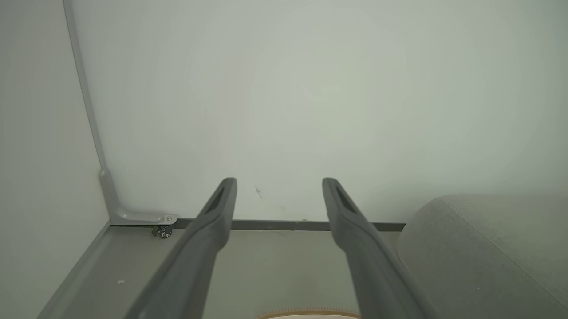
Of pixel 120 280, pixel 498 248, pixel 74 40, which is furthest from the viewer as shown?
pixel 120 280

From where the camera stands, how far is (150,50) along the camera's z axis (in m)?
0.539

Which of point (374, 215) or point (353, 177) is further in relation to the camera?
point (374, 215)

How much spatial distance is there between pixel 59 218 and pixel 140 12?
53.3 centimetres

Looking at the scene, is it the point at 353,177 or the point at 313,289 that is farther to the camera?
the point at 353,177

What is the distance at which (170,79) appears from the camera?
0.575 metres

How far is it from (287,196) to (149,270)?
1.608 ft

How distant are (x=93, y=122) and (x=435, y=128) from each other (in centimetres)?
107.3

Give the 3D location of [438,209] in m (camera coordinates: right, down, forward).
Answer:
(0.415, 0.106, 0.565)

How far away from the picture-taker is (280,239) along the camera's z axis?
32.23 inches

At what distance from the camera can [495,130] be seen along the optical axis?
748 millimetres

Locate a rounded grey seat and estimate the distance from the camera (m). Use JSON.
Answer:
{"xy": [488, 248], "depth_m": 0.430}

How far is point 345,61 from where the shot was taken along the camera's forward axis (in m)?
0.599

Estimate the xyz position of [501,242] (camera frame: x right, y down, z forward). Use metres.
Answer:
(0.455, 0.152, 0.423)

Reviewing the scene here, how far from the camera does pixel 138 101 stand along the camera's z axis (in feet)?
1.928

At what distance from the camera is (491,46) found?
0.602 meters

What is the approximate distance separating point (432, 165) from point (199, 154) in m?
0.842

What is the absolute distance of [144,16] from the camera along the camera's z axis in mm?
504
